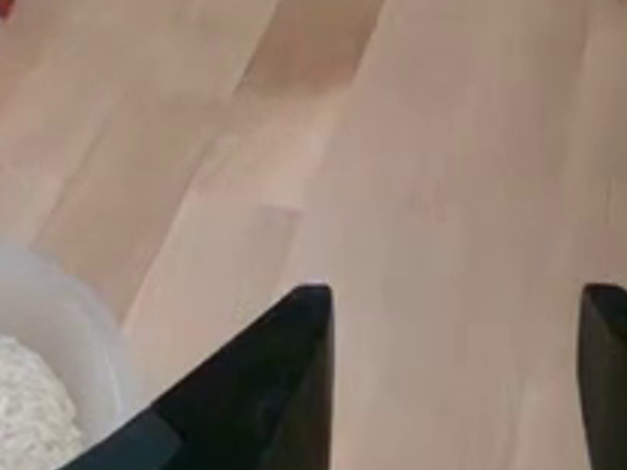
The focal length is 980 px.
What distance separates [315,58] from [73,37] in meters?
0.112

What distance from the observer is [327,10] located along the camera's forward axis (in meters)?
0.442

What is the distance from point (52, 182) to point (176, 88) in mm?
67

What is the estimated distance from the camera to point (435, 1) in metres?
0.441

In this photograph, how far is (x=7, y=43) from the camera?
1.461ft

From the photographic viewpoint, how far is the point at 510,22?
0.429 meters

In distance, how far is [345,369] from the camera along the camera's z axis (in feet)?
1.103

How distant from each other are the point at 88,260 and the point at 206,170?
58 mm

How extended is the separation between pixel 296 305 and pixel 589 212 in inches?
11.25

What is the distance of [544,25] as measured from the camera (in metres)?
0.426

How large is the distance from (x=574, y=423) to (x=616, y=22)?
19.5 cm

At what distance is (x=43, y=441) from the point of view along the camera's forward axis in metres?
0.313

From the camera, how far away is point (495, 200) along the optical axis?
37.2cm

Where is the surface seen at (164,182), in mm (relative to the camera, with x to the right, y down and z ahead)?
(-59, -22, 391)

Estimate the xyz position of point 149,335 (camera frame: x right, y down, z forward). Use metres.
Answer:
(-0.057, 0.035, 0.351)

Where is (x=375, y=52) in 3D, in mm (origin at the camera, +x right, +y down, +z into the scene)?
(28, -81, 424)

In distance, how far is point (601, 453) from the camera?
97 mm
